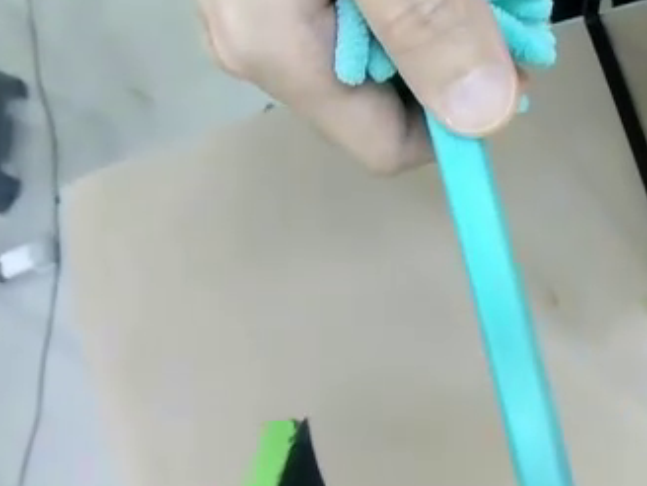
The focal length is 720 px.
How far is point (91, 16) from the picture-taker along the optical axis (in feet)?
5.539

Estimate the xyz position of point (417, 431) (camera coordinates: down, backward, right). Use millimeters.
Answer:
(114, -420, 54)

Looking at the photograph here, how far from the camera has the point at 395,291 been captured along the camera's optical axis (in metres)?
0.437

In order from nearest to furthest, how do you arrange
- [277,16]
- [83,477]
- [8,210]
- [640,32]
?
1. [277,16]
2. [640,32]
3. [83,477]
4. [8,210]

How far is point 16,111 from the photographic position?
1.702 m

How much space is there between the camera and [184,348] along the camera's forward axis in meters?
0.471

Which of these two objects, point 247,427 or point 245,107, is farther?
point 245,107

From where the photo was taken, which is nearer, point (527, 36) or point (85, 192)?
point (527, 36)

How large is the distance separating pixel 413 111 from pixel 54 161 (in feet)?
5.359

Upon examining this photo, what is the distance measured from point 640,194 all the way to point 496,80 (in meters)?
0.321

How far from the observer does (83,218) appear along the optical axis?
510 millimetres

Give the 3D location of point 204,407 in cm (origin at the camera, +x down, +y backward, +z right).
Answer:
(10.8, -46.1, -8.0)

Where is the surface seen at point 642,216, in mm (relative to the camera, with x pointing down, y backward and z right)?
(-15, -401, 191)

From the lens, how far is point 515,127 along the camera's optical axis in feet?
1.414

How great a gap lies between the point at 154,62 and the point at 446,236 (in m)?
1.324

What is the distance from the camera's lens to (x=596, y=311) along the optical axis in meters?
0.401

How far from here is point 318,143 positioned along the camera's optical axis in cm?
46.7

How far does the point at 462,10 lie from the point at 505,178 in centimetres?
32.0

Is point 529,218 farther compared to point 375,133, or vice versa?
point 529,218

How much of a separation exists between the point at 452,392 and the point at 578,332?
0.274 ft

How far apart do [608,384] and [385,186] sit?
7.22 inches

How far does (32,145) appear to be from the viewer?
1.666m

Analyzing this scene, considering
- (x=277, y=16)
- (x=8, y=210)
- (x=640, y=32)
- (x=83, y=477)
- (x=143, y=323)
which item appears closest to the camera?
(x=277, y=16)
